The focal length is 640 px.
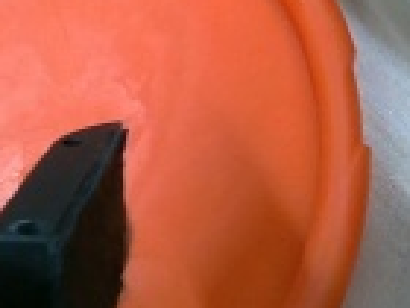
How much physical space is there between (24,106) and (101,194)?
73mm

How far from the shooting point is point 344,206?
108 millimetres

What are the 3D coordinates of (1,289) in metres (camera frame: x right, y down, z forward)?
(-0.022, 0.014, 0.069)

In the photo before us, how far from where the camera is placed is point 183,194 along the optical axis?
0.132 metres

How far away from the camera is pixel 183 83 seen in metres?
0.137

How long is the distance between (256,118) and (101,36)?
44mm

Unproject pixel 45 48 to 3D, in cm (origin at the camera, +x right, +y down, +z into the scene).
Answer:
(-3.7, -2.5, 15.0)

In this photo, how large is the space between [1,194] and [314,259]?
75 millimetres

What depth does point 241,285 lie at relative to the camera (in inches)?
4.79

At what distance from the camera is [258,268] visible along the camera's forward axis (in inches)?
4.76

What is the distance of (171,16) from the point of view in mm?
140

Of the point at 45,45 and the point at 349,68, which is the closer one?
the point at 349,68

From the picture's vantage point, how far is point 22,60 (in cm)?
15.1

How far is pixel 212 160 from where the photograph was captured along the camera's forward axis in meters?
0.131

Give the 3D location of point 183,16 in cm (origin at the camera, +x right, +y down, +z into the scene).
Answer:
(-0.5, -3.0, 13.9)

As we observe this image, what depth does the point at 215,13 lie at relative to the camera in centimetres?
13.5

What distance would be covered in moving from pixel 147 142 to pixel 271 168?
2.9cm

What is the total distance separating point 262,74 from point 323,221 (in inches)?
1.38
